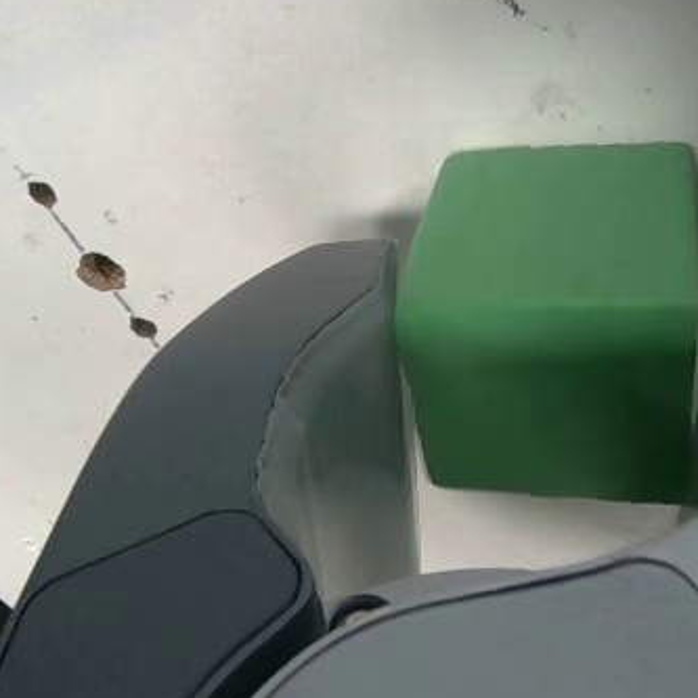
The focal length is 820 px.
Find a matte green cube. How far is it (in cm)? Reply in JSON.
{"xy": [548, 296], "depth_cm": 10.3}
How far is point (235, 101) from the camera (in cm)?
14.0
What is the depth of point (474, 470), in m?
0.119
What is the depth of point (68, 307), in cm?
18.6
